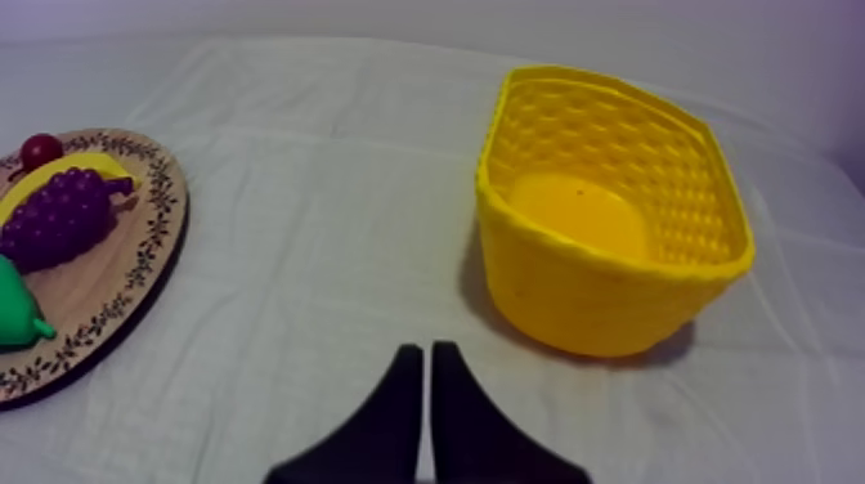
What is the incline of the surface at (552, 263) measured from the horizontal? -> 80°
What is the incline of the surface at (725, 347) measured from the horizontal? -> 0°
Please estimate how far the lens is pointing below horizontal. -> 46°
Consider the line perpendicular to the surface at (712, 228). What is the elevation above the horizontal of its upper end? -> 12°
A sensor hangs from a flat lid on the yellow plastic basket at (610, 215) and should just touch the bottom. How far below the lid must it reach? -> 10.3 centimetres
